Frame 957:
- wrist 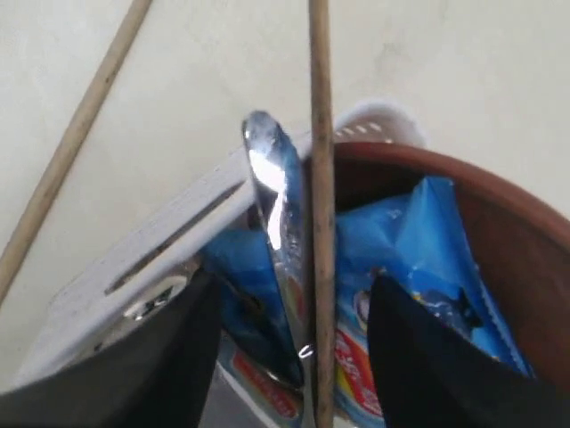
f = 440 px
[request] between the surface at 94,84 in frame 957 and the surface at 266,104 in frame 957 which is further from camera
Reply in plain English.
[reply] That would be the surface at 266,104 in frame 957.
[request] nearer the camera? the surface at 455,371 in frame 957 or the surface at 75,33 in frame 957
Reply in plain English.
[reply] It's the surface at 455,371 in frame 957.
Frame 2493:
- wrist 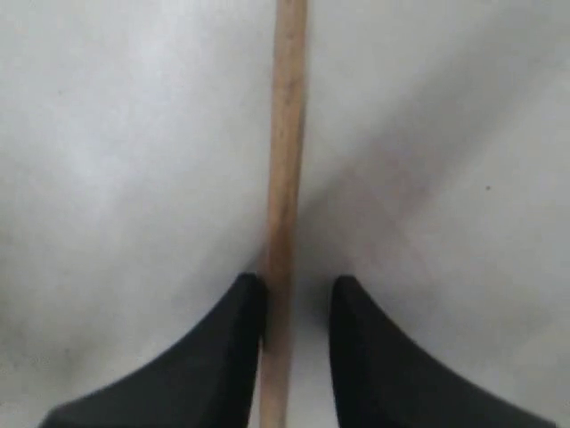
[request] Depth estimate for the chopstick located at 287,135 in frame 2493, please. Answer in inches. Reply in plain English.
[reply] I'd estimate 4.1 inches.
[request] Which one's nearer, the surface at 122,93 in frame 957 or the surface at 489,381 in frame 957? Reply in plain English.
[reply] Going with the surface at 489,381 in frame 957.
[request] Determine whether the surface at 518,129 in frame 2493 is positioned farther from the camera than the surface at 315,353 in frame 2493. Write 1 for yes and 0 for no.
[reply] 0
